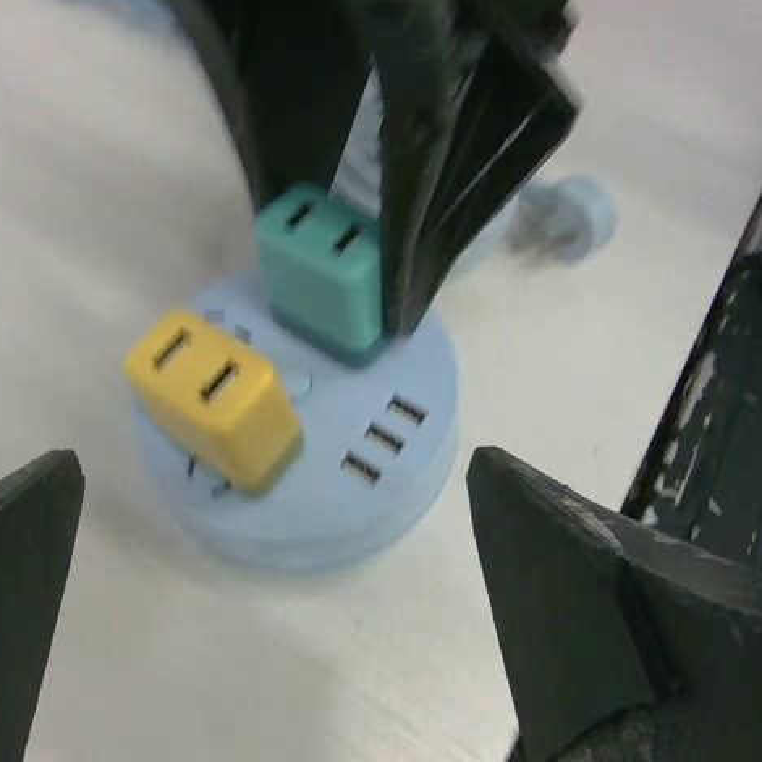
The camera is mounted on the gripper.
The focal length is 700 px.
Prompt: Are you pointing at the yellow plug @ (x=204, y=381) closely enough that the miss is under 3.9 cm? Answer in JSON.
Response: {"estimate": true}

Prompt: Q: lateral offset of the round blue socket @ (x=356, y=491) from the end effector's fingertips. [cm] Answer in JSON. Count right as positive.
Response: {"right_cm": 2.3}

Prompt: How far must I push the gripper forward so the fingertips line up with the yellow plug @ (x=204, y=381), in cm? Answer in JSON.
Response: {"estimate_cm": 3.1}

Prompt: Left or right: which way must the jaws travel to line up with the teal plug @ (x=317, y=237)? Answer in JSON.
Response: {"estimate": "right"}

